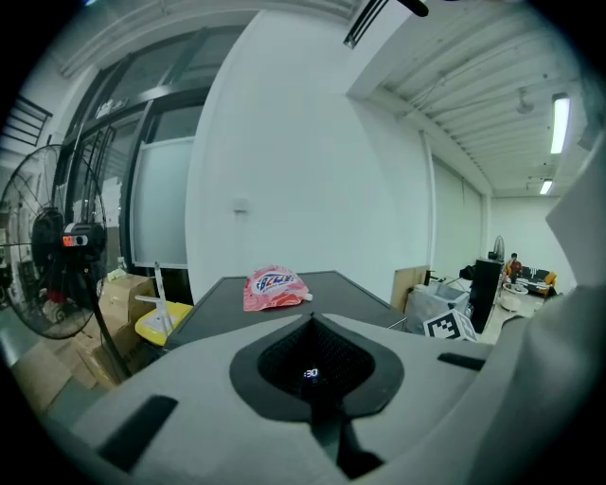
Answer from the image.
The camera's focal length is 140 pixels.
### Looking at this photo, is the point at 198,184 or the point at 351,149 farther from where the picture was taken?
Looks like the point at 351,149.

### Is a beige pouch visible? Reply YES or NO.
NO

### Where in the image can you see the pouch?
274,287

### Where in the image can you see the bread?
The camera can't see the bread from here.

